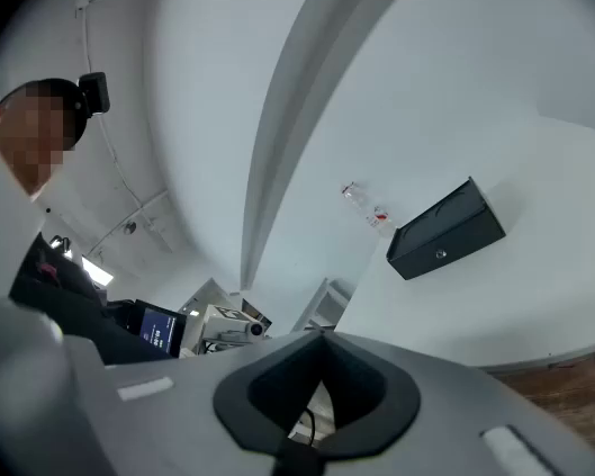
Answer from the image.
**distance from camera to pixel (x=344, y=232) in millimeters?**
877 mm

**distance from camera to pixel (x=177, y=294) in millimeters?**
2591 mm

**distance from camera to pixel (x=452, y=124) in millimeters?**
345 mm

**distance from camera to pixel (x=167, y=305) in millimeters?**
2471 mm

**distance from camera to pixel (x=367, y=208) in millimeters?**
689 mm

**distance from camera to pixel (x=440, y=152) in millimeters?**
420 mm

